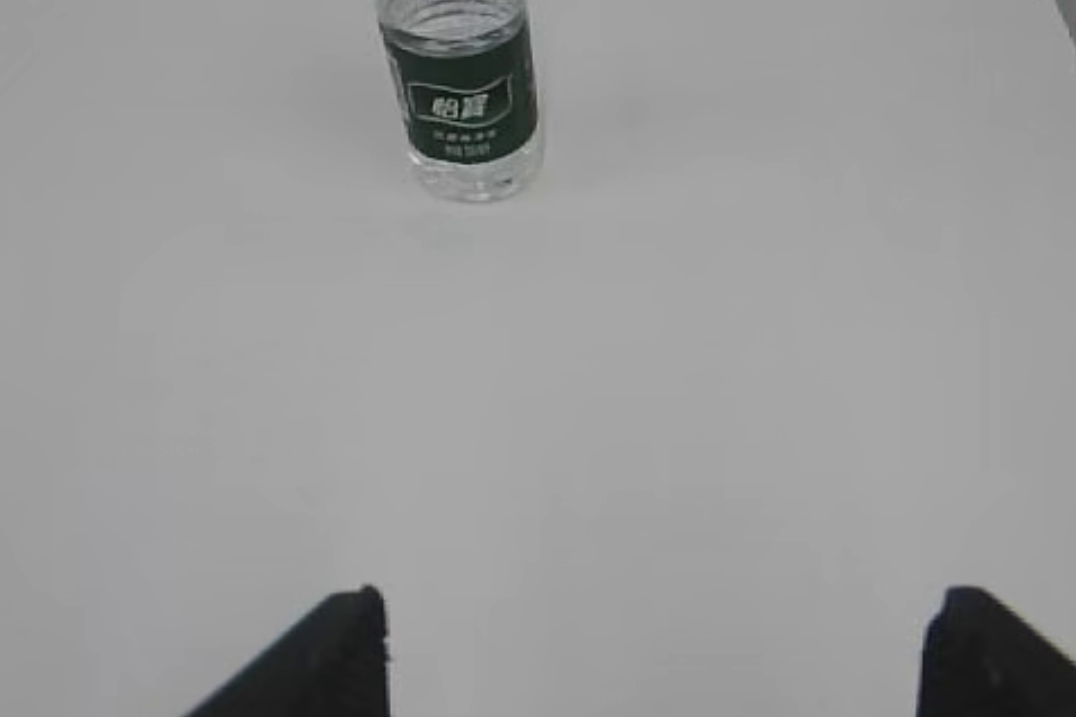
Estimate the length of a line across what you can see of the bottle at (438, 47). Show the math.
Physical size ≈ 5.8 cm
Edges: (385, 55), (531, 36)
Size in pixels = √((531 - 385)² + (55 - 36)²) = 147 px
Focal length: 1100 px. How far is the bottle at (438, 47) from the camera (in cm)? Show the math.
Depth = focal length · physical size / size in pixels = 1100 · 5.8 / 147 = 43.4 cm
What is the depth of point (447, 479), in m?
0.404
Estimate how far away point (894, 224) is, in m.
0.497
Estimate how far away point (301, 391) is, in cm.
42.7
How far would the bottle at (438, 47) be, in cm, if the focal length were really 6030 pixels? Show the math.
Depth = focal length · physical size / size in pixels = 6030 · 5.8 / 147 = 237.9 cm
